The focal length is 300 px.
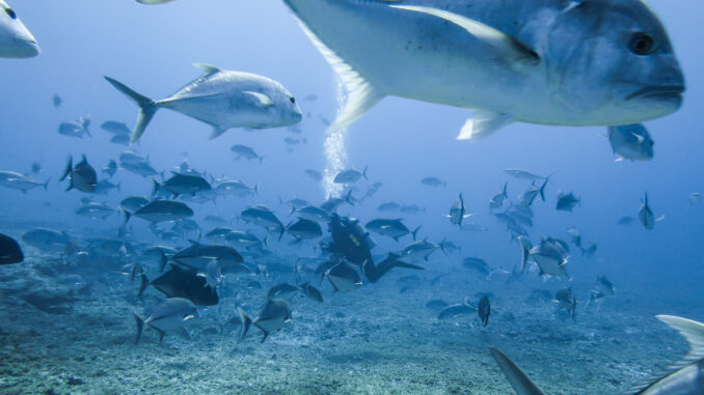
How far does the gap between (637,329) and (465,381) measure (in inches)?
316

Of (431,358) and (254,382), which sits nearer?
(254,382)

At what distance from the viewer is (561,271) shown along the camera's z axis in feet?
15.8

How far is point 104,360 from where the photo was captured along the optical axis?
416 centimetres

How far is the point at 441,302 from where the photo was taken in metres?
8.09

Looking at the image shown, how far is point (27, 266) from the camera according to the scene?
24.1ft

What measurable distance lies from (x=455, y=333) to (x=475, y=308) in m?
1.37

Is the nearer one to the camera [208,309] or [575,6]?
[575,6]

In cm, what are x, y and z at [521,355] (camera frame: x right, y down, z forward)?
(307, 285, 545)

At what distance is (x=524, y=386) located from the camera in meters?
1.32

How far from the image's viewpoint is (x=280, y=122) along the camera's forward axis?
8.64 ft

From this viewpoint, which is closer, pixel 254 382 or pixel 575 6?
pixel 575 6

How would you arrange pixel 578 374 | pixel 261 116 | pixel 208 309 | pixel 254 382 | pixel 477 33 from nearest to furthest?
pixel 477 33 → pixel 261 116 → pixel 254 382 → pixel 578 374 → pixel 208 309

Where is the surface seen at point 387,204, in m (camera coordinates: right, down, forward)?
(1.51, 0.31, 12.71)

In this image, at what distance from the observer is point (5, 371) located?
3.35 metres

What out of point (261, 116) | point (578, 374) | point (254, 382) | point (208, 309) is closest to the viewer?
point (261, 116)

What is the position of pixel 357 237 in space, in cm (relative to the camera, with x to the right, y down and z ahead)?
(15, 103, 768)

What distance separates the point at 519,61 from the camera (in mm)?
810

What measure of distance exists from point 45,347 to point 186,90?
14.5 feet

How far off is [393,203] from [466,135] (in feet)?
38.3

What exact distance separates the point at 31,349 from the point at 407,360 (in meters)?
5.20

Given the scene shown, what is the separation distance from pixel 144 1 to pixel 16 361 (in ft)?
16.6

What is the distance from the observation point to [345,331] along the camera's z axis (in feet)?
21.7
